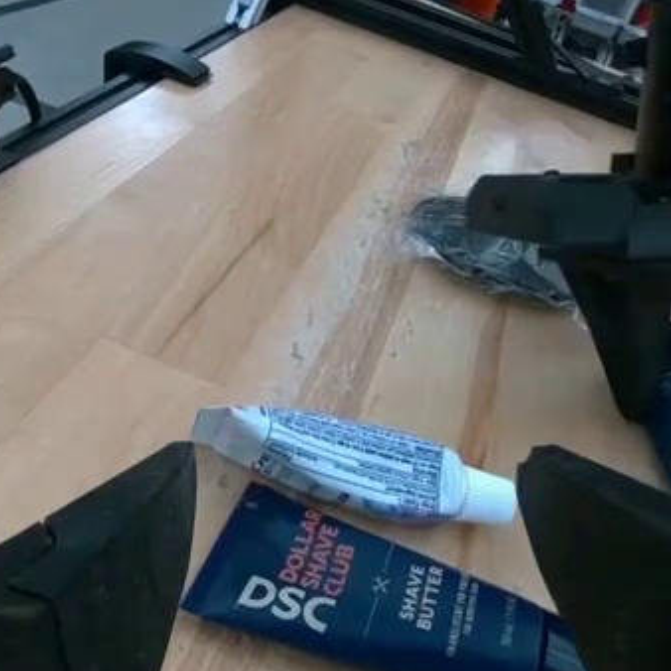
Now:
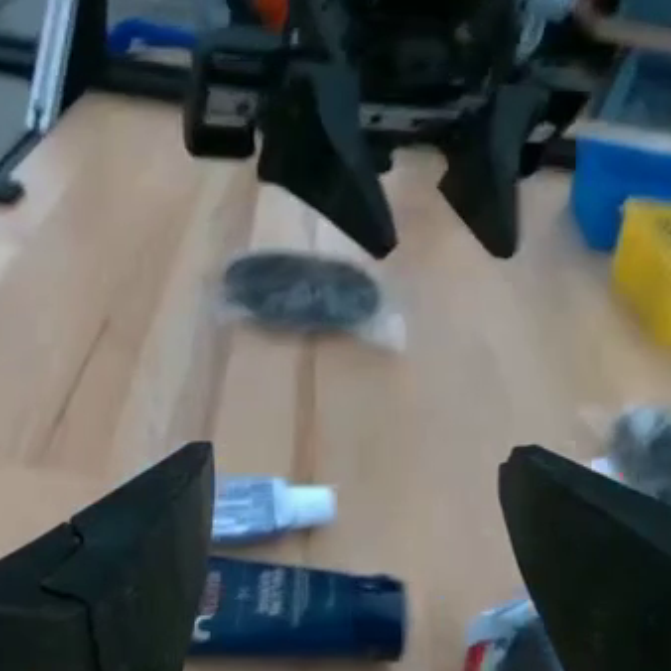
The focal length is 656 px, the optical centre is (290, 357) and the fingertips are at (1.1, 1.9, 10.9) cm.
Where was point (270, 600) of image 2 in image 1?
[419, 606]
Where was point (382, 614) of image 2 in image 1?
out of view
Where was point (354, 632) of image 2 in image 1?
out of view
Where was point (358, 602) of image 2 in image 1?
[546, 646]
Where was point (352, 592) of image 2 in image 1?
[539, 630]
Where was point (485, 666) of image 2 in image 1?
out of view
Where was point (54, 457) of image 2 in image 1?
[178, 351]
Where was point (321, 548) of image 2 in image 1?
[489, 556]
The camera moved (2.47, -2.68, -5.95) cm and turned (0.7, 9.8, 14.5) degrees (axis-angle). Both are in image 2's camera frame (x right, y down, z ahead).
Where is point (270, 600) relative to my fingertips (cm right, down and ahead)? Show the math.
Same point in image 1: (419, 606)
Lens distortion: small
With the camera's turn undone = (419, 606) rotated by (-0.7, -9.8, -14.5) degrees = (364, 583)
Shift in x = 364 − 270 = 94 px
Pixels from centre = 364 − 290 = 74 px
Depth = (focal length × move right − pixels from centre × move ahead) / shift = (656 × 2.47 − 74 × (-5.95)) / 94 = (1620.32 − (-440.3)) / 94 = 2060.62 / 94 = 21.9 cm
Right of the camera = (x − centre x) × depth / focal length = (270 − 290) × 21.9 / 656 = -0.7 cm
Down from the camera = (y − centre y) × depth / focal length = (600 − 357) × 21.9 / 656 = 8.1 cm
From the fingertips = (right, down, depth) − fingertips = (-0.7, 8.1, 21.9) − (1.1, 1.9, 10.9) = (-1.8, 6.2, 11.0) cm
Is that point where the fingertips would close? no
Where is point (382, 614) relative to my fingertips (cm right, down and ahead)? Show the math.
Same point in image 1: out of view, so can't triangulate
Depth ≈ 21.3 cm
Right of the camera = (x − centre x) × depth / focal length = (382 − 290) × 21.3 / 656 = 3.0 cm
Down from the camera = (y − centre y) × depth / focal length = (614 − 357) × 21.3 / 656 = 8.3 cm
From the fingertips = (right, down, depth) − fingertips = (3.0, 8.3, 21.3) − (1.1, 1.9, 10.9) = (1.9, 6.4, 10.4) cm
Is that point where the fingertips would close? no
